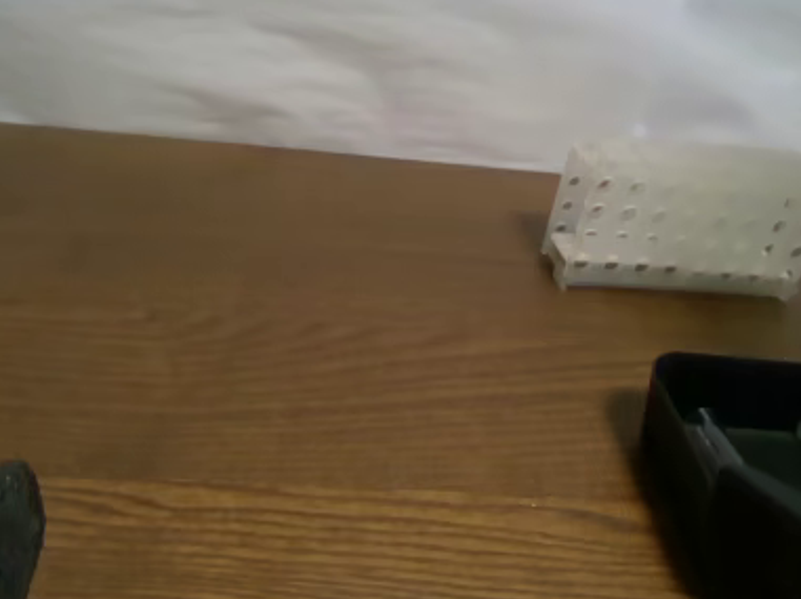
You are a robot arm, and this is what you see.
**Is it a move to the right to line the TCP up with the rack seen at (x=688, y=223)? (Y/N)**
Y

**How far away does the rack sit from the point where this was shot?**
From where the picture was taken, the rack is about 45.9cm away.

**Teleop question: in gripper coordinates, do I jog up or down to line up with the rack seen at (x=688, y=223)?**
In the tool frame, the vertical direction toward the rack seen at (x=688, y=223) is down.

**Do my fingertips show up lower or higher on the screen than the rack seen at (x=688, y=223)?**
In the camera image, the fingertips appear lower than the rack seen at (x=688, y=223).

